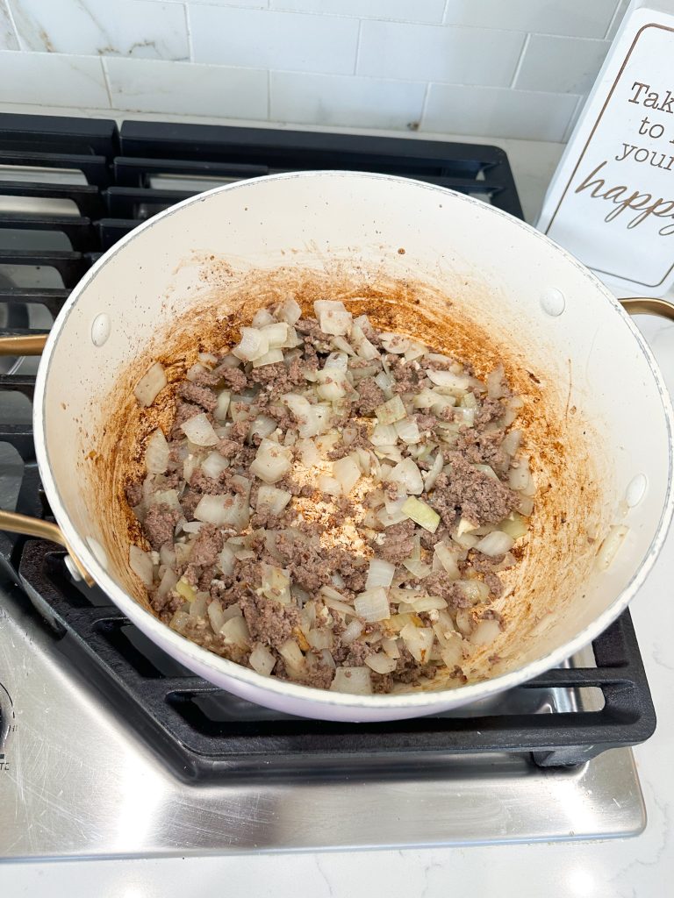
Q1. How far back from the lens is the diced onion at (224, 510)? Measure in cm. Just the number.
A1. 43.2

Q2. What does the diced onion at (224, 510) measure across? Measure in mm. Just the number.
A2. 22

